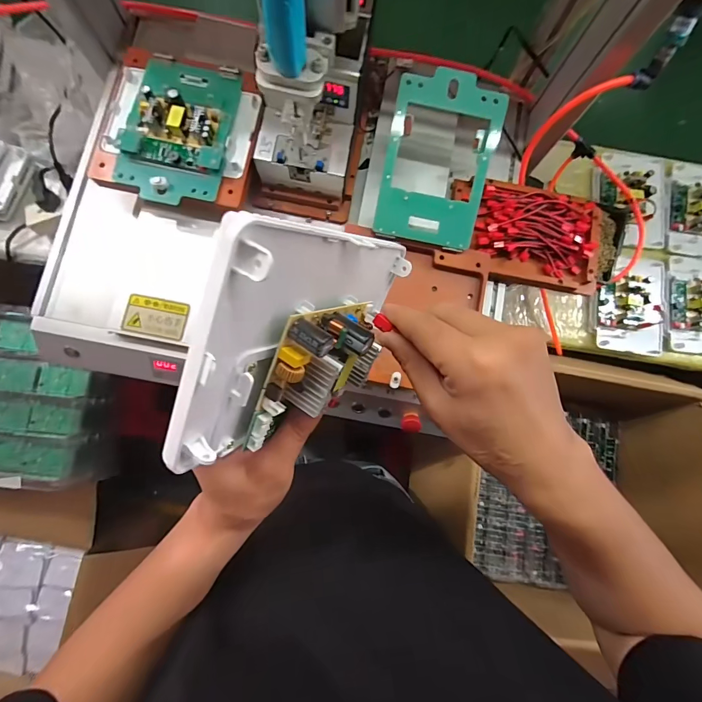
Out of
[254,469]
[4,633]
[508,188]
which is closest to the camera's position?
[254,469]

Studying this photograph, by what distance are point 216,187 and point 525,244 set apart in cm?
43.6

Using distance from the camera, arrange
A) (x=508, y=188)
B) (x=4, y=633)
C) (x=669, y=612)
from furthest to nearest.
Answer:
1. (x=4, y=633)
2. (x=508, y=188)
3. (x=669, y=612)

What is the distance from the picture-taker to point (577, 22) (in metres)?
0.50

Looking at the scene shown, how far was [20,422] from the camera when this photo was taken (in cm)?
78.4

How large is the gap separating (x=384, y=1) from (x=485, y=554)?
123.8 cm

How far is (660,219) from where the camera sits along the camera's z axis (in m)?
0.71

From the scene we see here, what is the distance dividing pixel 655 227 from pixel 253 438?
0.86 meters

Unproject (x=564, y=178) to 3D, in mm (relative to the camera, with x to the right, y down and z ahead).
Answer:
(429, -347, 748)

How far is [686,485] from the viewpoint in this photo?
2.227 ft

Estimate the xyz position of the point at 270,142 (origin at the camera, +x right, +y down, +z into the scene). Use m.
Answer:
(-0.105, -0.272, 0.484)

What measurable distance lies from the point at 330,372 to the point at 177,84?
1.720ft

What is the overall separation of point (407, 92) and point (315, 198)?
0.18m

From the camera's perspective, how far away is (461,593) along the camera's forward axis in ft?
0.89

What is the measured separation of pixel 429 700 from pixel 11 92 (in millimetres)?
1086

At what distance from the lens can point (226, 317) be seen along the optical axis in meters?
0.15

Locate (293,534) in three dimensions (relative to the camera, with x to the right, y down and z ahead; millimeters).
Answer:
(-50, 158, 320)

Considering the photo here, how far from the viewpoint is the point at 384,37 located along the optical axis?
0.90 metres

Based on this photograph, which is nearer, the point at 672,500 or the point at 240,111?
the point at 240,111

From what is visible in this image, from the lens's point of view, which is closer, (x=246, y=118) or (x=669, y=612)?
(x=669, y=612)

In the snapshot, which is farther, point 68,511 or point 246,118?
point 68,511

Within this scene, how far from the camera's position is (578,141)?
62.1 cm

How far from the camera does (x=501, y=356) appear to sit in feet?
0.64
